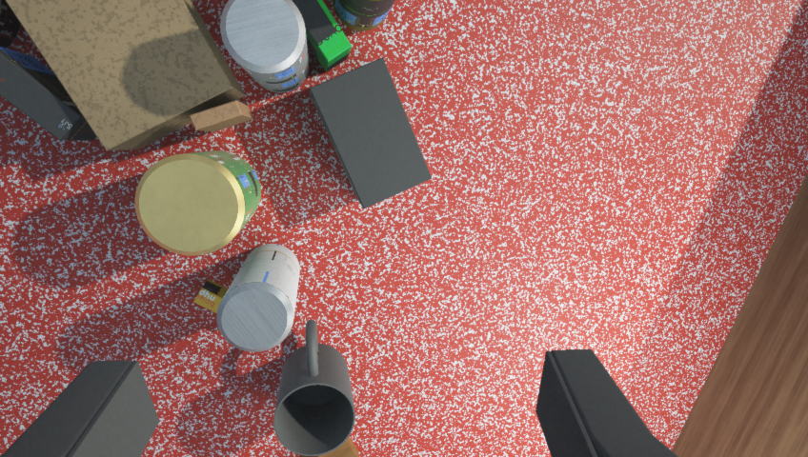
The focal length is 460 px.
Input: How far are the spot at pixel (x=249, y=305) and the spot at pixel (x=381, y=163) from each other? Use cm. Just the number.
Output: 15.9
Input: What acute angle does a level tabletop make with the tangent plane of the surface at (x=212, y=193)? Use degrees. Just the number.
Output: 0
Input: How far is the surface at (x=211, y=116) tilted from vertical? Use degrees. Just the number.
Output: 90
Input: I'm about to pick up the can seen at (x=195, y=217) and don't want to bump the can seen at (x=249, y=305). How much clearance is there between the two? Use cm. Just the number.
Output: 2.6
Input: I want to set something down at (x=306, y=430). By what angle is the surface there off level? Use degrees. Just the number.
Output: 89
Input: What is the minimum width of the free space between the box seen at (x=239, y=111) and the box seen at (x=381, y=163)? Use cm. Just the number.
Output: 5.6
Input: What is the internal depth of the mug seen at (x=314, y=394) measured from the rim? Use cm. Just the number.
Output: 7.7
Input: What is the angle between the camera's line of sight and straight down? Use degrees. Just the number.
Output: 15
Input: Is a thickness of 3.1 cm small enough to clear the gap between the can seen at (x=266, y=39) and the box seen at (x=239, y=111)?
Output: no
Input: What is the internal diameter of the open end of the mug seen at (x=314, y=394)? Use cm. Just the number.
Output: 6.7
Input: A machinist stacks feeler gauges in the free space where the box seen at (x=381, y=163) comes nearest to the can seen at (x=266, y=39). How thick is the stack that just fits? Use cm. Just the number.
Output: 1.2
